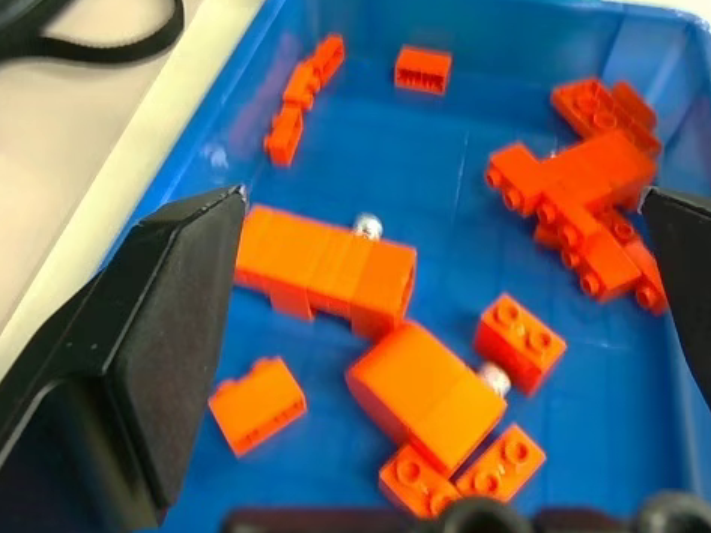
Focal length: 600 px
If the robot visits the orange brick at pixel 412,484 first and then the long orange block at pixel 251,407, which way does it travel between them, left or right? left
A gripper sweeps horizontally across the image from the right edge to the left edge. Which does it pass first, the long orange block at pixel 251,407 or the orange brick at pixel 412,484? the orange brick
If an object sitting exactly at the photo's centre swapped places with the squarish orange block at pixel 511,340, which way would that object move, right or left? right
